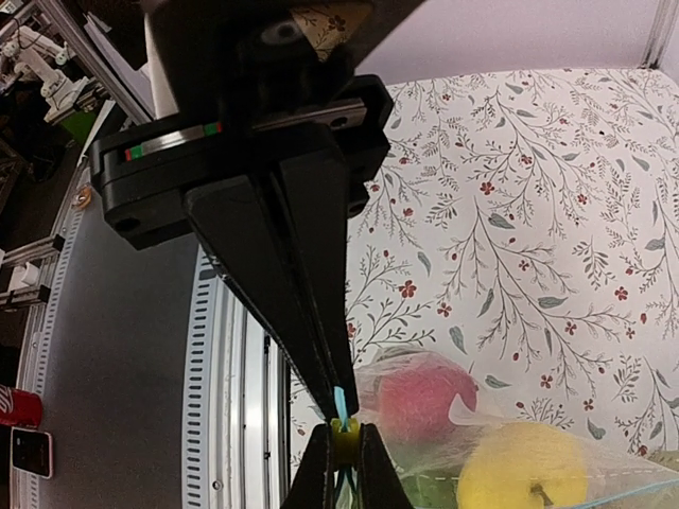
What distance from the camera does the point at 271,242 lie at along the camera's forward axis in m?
0.095

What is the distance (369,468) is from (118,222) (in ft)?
0.302

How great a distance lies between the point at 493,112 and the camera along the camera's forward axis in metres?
0.469

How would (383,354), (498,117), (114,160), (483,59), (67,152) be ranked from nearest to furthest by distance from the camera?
(114,160)
(383,354)
(498,117)
(483,59)
(67,152)

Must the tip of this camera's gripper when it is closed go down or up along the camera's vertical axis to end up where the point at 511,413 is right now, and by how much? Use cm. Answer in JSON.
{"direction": "down", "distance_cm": 10.4}

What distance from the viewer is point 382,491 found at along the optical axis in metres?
0.060

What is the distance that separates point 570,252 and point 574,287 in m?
0.042

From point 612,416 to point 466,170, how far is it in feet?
1.110

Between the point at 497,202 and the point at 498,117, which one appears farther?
the point at 498,117

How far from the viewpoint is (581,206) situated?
0.374 meters

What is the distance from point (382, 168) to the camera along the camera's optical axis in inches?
18.43

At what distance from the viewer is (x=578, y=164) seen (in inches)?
15.73

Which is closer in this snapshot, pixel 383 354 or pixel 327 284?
pixel 327 284

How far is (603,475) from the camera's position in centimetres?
24.3

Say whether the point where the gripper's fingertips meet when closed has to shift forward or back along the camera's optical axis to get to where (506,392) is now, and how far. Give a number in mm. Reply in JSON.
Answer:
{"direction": "forward", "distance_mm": 219}

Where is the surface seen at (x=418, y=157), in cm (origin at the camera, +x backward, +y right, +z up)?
(-46.3, 10.3, 12.6)

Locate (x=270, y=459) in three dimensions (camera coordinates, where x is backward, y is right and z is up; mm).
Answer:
(-338, -76, -221)

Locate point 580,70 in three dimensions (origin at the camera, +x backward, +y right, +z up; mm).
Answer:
(-473, 412, 313)

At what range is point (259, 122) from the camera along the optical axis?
0.101 metres

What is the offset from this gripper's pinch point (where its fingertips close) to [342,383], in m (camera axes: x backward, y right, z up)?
(-0.009, -0.001, 0.014)

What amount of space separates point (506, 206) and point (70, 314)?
694 mm

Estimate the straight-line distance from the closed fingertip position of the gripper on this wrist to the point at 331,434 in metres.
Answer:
0.007

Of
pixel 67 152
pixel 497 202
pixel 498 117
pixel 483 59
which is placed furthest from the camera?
pixel 67 152

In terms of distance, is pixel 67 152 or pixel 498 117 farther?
pixel 67 152

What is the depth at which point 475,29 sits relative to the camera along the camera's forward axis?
488 millimetres

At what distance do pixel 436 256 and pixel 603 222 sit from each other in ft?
0.713

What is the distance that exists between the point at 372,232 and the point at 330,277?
331 millimetres
